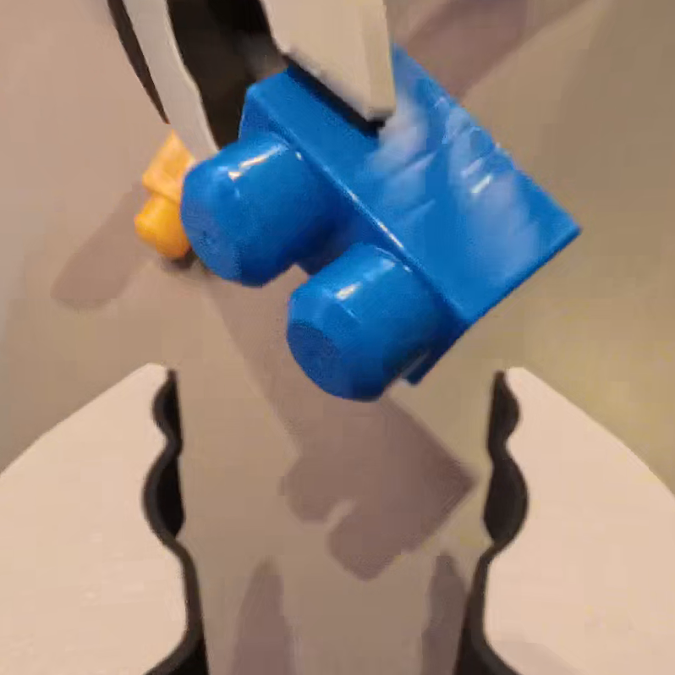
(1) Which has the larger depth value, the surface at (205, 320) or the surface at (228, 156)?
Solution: The surface at (205, 320)
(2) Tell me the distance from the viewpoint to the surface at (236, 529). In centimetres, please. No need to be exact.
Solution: 30 cm
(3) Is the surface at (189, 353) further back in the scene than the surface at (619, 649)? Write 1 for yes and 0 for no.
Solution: 1
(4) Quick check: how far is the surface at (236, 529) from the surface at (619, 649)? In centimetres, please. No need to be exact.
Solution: 24 cm
